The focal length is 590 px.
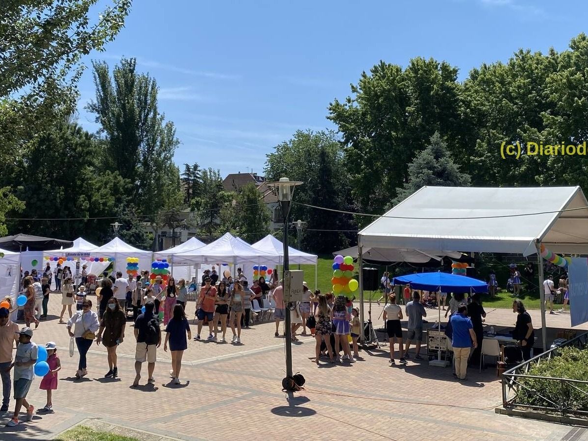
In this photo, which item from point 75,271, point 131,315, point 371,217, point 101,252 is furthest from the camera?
point 371,217

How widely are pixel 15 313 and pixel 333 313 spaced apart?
39.0 feet

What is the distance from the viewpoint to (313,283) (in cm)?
3937

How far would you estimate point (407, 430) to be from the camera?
837cm

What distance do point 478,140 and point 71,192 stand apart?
102 ft

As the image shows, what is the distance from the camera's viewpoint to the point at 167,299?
18050 mm

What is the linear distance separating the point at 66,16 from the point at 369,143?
35978 mm

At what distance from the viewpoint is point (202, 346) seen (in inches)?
629

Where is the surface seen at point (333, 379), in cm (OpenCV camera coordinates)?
(81, 325, 1212)

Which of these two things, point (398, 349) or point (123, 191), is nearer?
point (398, 349)

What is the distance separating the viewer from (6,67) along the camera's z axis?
751cm

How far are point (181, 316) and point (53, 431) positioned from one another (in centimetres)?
390

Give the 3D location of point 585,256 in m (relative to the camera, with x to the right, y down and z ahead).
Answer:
(9.86, 1.20, 19.98)

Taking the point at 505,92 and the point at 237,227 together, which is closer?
the point at 505,92

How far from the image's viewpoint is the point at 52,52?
817 centimetres

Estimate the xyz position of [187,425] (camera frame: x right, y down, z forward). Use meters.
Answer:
(-1.53, 2.95, 8.52)

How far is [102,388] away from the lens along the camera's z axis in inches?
431

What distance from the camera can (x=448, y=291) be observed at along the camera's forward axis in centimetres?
1391

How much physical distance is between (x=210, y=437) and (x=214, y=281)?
14.9 m

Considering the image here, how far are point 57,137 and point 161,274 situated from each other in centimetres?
2635

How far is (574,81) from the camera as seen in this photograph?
101ft

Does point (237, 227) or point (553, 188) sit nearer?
point (553, 188)

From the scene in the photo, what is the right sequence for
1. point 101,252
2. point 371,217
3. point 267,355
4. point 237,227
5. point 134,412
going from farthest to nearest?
point 237,227
point 371,217
point 101,252
point 267,355
point 134,412
